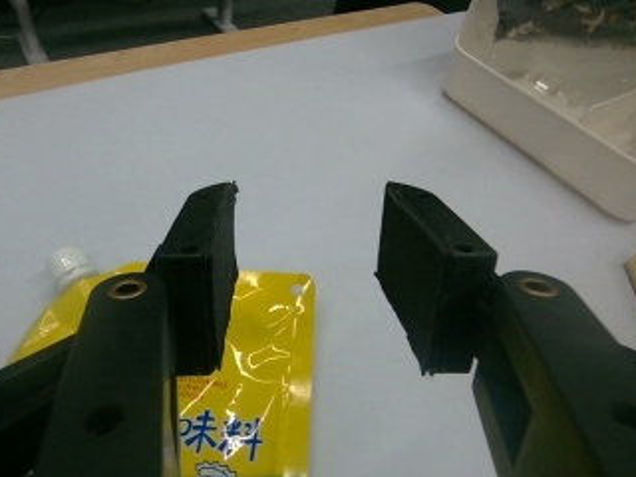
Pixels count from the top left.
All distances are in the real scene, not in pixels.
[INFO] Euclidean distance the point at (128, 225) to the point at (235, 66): 21.9 cm
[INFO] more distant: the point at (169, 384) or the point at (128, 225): the point at (128, 225)
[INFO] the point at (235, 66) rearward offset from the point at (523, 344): 34.2 cm
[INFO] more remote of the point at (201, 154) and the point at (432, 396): the point at (201, 154)
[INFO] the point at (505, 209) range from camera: 35.0 cm
